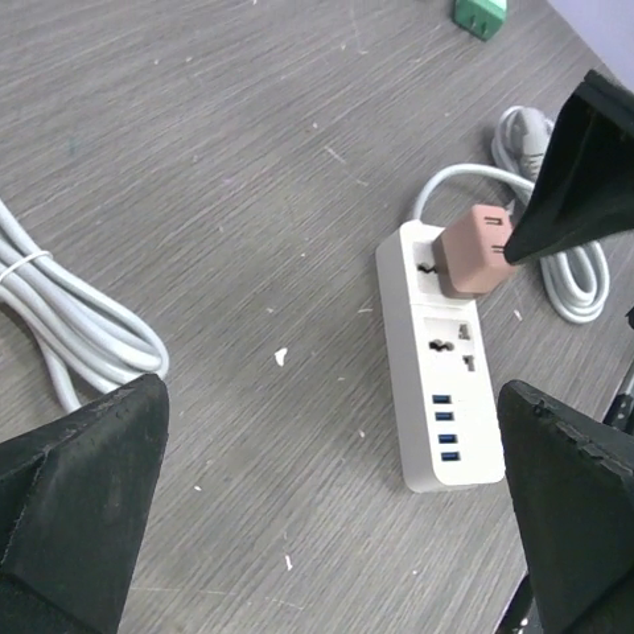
Query: is the white power strip at (x=451, y=449) more right than the gripper fingers
Result: Yes.
Query: Along the approach axis only, how far from the fingertips to the white power strip at (x=451, y=449)?
Result: 61 mm.
